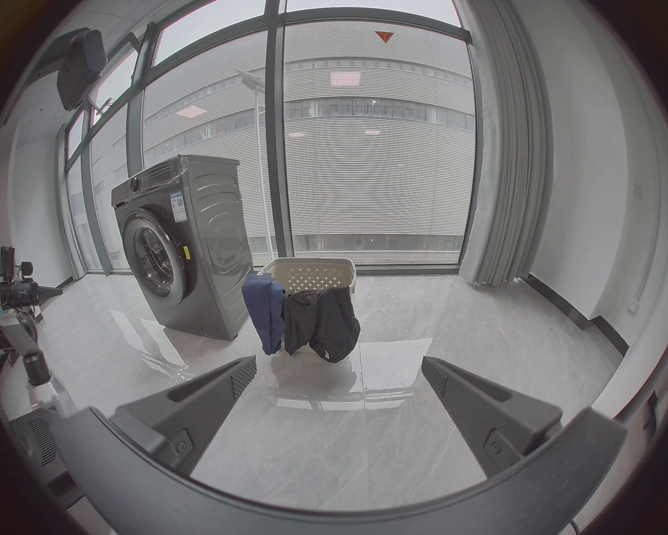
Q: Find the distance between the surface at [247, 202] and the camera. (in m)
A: Approximately 1.239 metres.
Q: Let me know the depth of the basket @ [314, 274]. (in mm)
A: I'd estimate 844 millimetres.
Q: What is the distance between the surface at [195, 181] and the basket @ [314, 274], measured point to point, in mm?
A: They're about 631 millimetres apart.
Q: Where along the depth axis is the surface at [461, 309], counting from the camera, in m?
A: Estimated at 0.959 metres.
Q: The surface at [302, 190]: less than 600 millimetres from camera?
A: no
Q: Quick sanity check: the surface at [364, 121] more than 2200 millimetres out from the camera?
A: no
